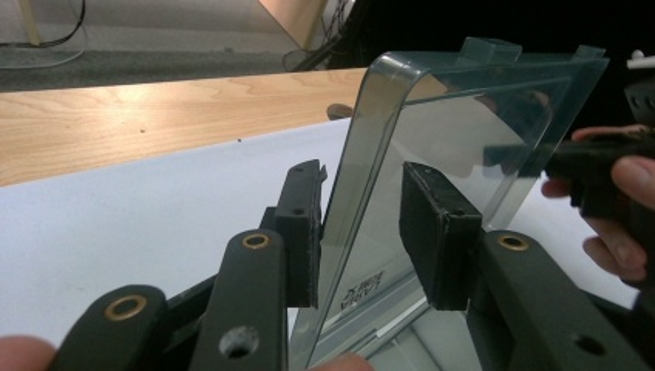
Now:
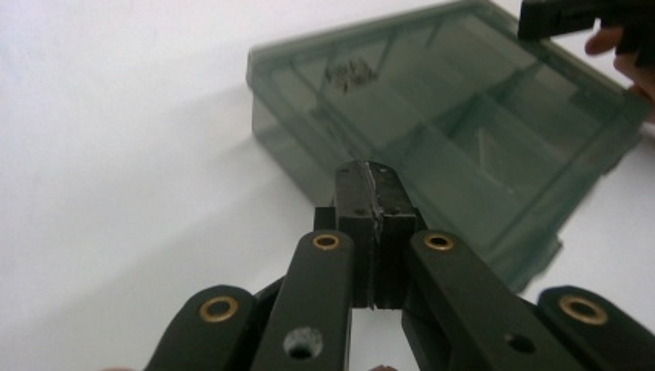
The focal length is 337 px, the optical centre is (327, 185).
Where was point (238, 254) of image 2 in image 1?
out of view
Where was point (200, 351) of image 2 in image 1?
on the gripper
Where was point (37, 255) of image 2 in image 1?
out of view
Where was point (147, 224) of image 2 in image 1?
out of view
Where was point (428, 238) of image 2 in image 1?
on the gripper
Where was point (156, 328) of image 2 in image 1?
out of view
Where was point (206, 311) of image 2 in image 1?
on the gripper
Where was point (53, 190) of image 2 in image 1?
out of view
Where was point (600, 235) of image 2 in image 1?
out of view
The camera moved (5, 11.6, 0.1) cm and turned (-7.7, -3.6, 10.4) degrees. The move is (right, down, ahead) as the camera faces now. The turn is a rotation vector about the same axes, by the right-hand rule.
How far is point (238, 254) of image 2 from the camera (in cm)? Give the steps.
Match in image 1: out of view, so can't triangulate
Estimated depth ≈ 14.0 cm
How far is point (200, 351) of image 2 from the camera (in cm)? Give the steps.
Match in image 1: it moves with the camera, so can't triangulate
Estimated depth ≈ 5.1 cm
